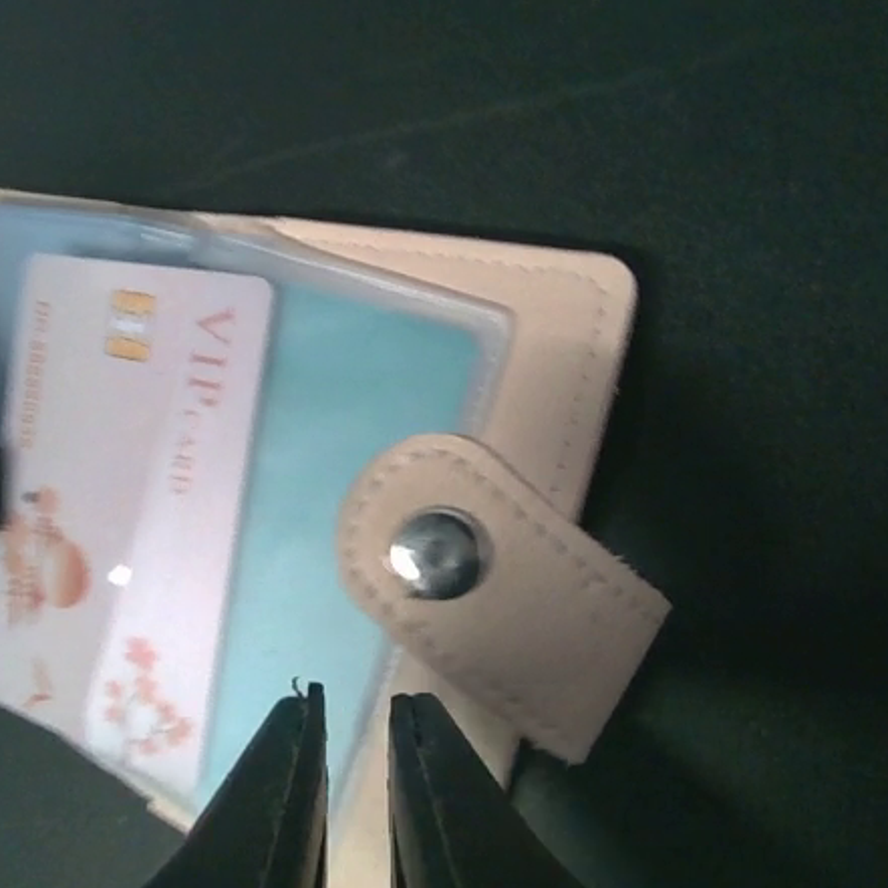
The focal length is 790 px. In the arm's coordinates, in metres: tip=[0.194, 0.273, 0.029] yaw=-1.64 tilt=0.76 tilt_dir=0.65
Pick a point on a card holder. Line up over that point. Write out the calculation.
Card holder: at (496, 343)
Where the gripper would land: (438, 703)
Gap right in the image ~ 0.013 m
Gap up in the image ~ 0.050 m
Image right, in the arm's axes = (cos(yaw), sin(yaw)) = (cos(-1.64), sin(-1.64)) = (-0.069, -0.998)
Image up, in the arm's axes = (-sin(yaw), cos(yaw)) = (0.998, -0.069)
Move = gap right * image right + gap up * image up = 0.013 * (-0.069, -0.998) + 0.050 * (0.998, -0.069) = (0.049, -0.016) m
Goal = tip + move = (0.194, 0.273) + (0.049, -0.016) = (0.243, 0.257) m
Distance to move = sqrt(0.049**2 + (-0.016)**2) = 0.052 m
Lined up before the move (within 0.02 m)? 0.052 >= 0.02, so no
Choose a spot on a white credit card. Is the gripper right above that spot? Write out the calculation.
White credit card: at (133, 383)
Where the gripper would land: (438, 703)
Gap right in the image ~ -0.051 m
Gap up in the image ~ 0.050 m
Image right, in the arm's axes = (cos(yaw), sin(yaw)) = (cos(-1.64), sin(-1.64)) = (-0.069, -0.998)
Image up, in the arm's axes = (-sin(yaw), cos(yaw)) = (0.998, -0.069)
Move = gap right * image right + gap up * image up = -0.051 * (-0.069, -0.998) + 0.050 * (0.998, -0.069) = (0.053, 0.047) m
Goal = tip + move = (0.194, 0.273) + (0.053, 0.047) = (0.247, 0.320) m
Distance to move = sqrt(0.053**2 + 0.047**2) = 0.071 m
Lined up (within 0.02 m)? 0.071 >= 0.02, so no
